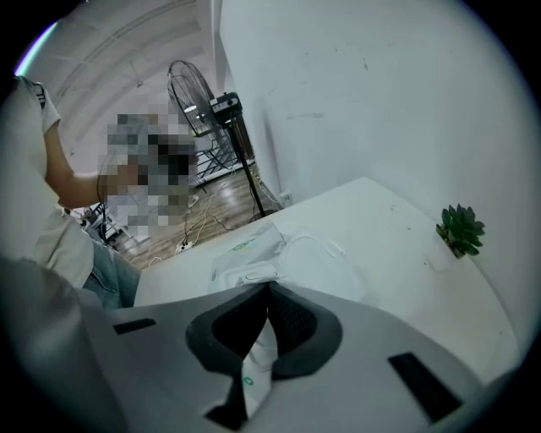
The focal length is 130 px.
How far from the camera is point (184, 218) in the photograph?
1.682 meters

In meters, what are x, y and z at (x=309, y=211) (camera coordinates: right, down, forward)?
(0.071, -0.012, 0.229)

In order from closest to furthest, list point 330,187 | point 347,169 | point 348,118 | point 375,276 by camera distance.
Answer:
point 375,276 < point 348,118 < point 347,169 < point 330,187

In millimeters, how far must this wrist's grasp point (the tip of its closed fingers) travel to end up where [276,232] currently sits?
67

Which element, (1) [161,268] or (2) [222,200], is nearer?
(1) [161,268]

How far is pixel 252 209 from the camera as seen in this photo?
4.882ft

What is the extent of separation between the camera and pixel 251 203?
1.576 metres

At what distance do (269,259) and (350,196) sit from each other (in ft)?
0.670

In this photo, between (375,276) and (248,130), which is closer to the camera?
(375,276)

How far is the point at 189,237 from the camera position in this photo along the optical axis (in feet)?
4.490

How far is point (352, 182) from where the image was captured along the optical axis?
0.262 m

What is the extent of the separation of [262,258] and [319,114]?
0.436 metres

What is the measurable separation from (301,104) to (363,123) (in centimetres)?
26.6

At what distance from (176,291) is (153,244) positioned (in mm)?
1993

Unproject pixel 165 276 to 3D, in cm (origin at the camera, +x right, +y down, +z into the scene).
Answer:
(-20.4, 11.1, 19.3)

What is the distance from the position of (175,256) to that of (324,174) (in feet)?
1.654

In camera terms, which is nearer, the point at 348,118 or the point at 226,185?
the point at 348,118

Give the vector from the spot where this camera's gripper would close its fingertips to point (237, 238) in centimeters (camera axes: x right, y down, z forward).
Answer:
(-5.1, -1.7, 11.4)

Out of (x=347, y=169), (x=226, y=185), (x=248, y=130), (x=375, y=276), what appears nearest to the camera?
(x=375, y=276)

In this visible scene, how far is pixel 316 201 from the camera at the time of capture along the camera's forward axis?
0.805 ft

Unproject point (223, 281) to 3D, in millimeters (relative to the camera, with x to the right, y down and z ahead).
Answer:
(-52, 68, 127)

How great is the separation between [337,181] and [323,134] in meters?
0.159

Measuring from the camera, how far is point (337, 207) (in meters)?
0.220

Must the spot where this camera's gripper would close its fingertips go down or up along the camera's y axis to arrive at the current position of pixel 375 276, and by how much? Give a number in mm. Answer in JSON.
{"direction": "down", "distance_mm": 20}

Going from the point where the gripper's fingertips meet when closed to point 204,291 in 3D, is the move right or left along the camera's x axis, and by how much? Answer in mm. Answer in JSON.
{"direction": "left", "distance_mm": 90}

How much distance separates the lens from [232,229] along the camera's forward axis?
1.318m

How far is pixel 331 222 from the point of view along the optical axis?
20.0 cm
